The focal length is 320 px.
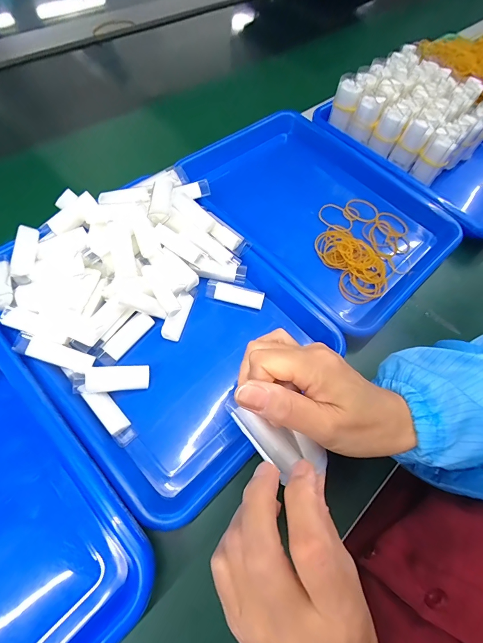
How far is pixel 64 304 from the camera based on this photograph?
31.3cm

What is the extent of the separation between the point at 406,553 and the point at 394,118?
1.624ft

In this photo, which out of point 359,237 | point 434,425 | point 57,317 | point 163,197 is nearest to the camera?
point 434,425

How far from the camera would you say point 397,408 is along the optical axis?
0.218m

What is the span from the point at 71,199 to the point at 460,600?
0.461 m

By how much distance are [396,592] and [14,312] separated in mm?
381

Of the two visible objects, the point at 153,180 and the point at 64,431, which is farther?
the point at 153,180

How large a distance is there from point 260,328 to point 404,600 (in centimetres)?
24.4

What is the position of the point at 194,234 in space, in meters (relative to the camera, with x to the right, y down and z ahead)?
(-0.052, -0.098, 0.356)

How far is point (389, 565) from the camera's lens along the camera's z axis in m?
0.242

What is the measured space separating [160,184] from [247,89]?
1.208 meters

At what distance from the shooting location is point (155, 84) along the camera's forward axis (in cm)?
161.0

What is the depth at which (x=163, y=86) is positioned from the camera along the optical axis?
1.598m

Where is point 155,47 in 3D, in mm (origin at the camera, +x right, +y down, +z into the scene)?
(-386, -1233, 1431)

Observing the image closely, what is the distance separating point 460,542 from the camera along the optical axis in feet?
0.682

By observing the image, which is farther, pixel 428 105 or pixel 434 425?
pixel 428 105

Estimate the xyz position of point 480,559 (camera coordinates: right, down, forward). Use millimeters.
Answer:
(144, 144, 192)

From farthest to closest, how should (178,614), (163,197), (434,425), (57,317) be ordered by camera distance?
(163,197), (57,317), (178,614), (434,425)

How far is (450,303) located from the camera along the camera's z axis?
1.307ft

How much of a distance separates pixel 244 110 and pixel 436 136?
1.250 meters

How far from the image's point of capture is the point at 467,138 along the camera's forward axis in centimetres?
45.5

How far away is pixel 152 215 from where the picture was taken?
329 millimetres

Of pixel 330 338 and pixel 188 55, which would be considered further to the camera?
pixel 188 55
